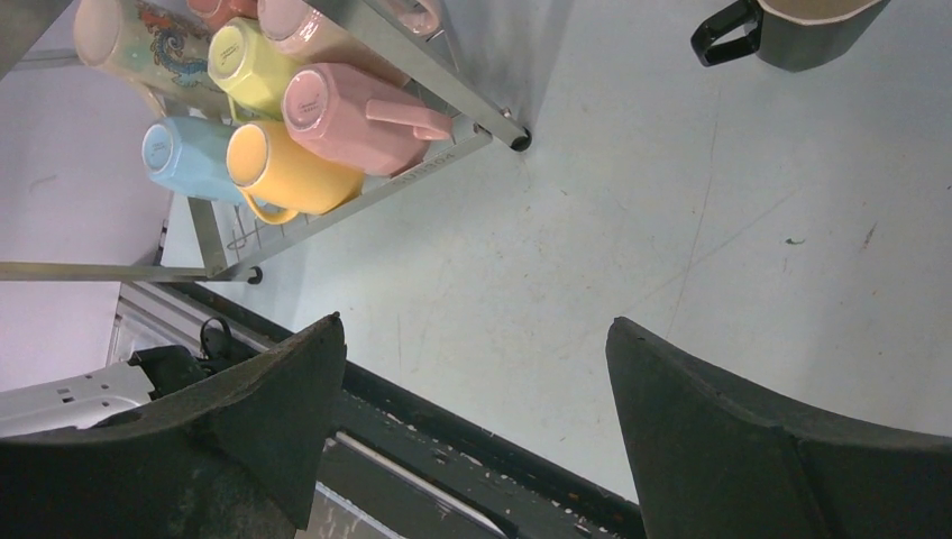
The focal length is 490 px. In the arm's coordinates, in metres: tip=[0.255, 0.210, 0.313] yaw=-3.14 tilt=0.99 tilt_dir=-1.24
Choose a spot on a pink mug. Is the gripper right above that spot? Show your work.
Pink mug: at (362, 124)
Going straight down, the gripper lands at: (629, 296)
Gap right in the image ~ -0.177 m
Gap up in the image ~ 0.134 m
Image right, in the arm's axes = (cos(yaw), sin(yaw)) = (cos(-3.14), sin(-3.14)) = (-1.000, -0.002)
Image up, in the arm's axes = (-sin(yaw), cos(yaw)) = (0.002, -1.000)
Move = gap right * image right + gap up * image up = -0.177 * (-1.000, -0.002) + 0.134 * (0.002, -1.000) = (0.177, -0.134) m
New position = tip + move = (0.255, 0.210) + (0.177, -0.134) = (0.432, 0.076) m
Distance to move = sqrt(0.177**2 + (-0.134)**2) = 0.222 m
Lined up (within 0.02 m)? 0.222 >= 0.02, so no
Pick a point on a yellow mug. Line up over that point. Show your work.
Yellow mug: at (282, 176)
Going straight down, the gripper lands at: (629, 296)
Gap right in the image ~ -0.261 m
Gap up in the image ~ 0.100 m
Image right, in the arm's axes = (cos(yaw), sin(yaw)) = (cos(-3.14), sin(-3.14)) = (-1.000, -0.002)
Image up, in the arm's axes = (-sin(yaw), cos(yaw)) = (0.002, -1.000)
Move = gap right * image right + gap up * image up = -0.261 * (-1.000, -0.002) + 0.100 * (0.002, -1.000) = (0.261, -0.099) m
New position = tip + move = (0.255, 0.210) + (0.261, -0.099) = (0.516, 0.111) m
Distance to move = sqrt(0.261**2 + (-0.099)**2) = 0.279 m
Lined up before the move (within 0.02 m)? 0.279 >= 0.02, so no
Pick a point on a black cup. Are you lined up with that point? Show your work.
Black cup: at (798, 38)
Going straight down, the gripper lands at: (629, 296)
Gap right in the image ~ 0.115 m
Gap up in the image ~ 0.162 m
Image right, in the arm's axes = (cos(yaw), sin(yaw)) = (cos(-3.14), sin(-3.14)) = (-1.000, -0.002)
Image up, in the arm's axes = (-sin(yaw), cos(yaw)) = (0.002, -1.000)
Move = gap right * image right + gap up * image up = 0.115 * (-1.000, -0.002) + 0.162 * (0.002, -1.000) = (-0.115, -0.162) m
New position = tip + move = (0.255, 0.210) + (-0.115, -0.162) = (0.140, 0.048) m
Distance to move = sqrt((-0.115)**2 + (-0.162)**2) = 0.199 m
Lined up (within 0.02 m)? 0.199 >= 0.02, so no
